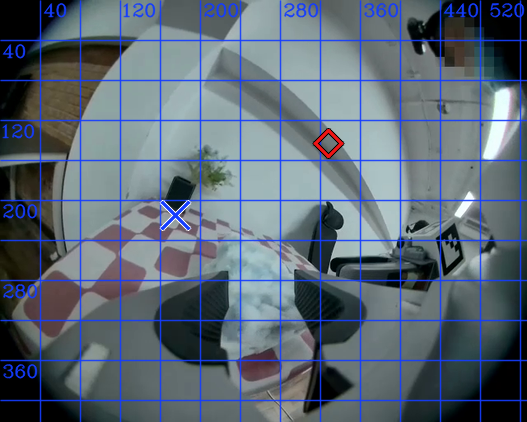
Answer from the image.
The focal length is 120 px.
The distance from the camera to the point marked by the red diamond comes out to 71.5 cm.
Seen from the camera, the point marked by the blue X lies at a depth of 39.9 cm.
